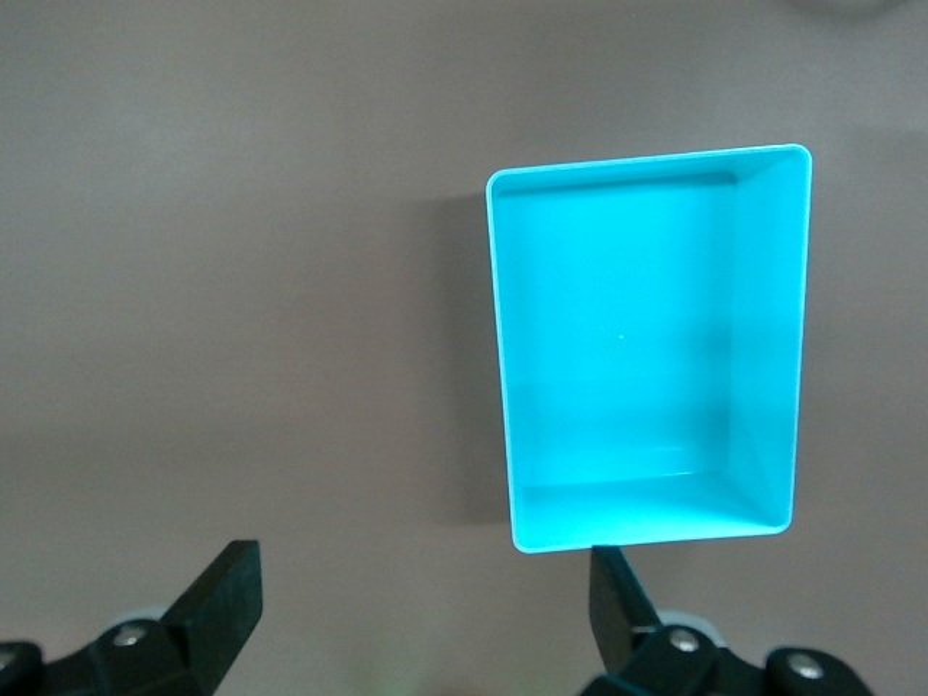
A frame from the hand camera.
For the fingers to line up with the turquoise bin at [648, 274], the hand should shift 18.7 centimetres to the right.
From where the picture was taken, the turquoise bin is about 53.3 centimetres away.
